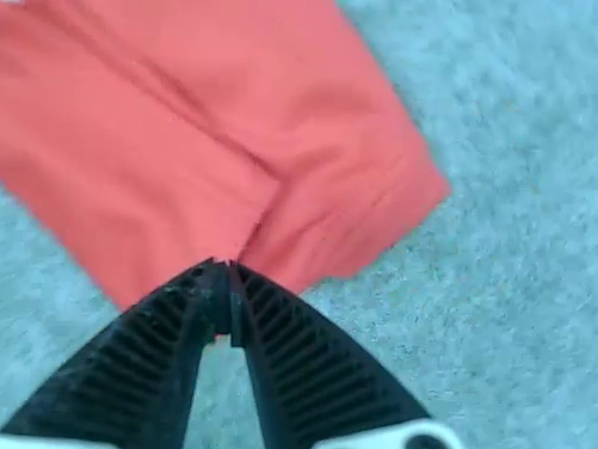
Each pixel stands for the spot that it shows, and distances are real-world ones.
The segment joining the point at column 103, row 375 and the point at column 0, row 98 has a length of 13 centimeters.
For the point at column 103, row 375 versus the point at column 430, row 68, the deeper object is the point at column 430, row 68.
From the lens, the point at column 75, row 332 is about 22 centimeters away.
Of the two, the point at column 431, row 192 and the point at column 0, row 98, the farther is the point at column 431, row 192.
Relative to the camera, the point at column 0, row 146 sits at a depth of 19 centimeters.
